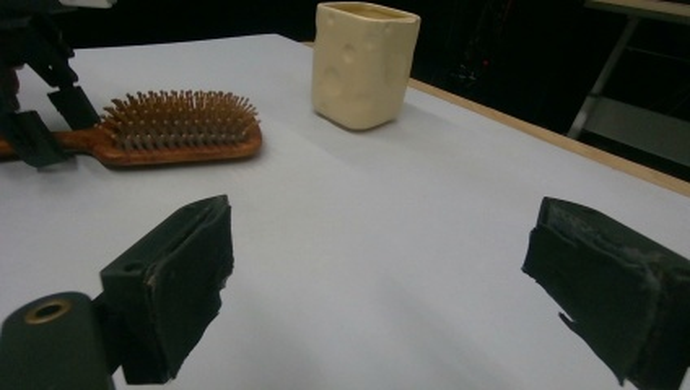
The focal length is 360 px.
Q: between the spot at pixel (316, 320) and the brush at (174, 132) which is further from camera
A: The brush at (174, 132) is the more distant one.
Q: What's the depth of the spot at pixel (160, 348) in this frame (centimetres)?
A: The spot at pixel (160, 348) sits about 6.3 cm away.
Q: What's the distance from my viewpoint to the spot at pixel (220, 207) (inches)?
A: Looks like 3.4 in.
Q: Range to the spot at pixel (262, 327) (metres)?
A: Depth: 0.178 m.
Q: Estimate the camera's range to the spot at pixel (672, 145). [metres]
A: It's roughly 1.335 m from the lens.
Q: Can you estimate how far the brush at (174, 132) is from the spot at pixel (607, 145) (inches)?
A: About 69.0 in.
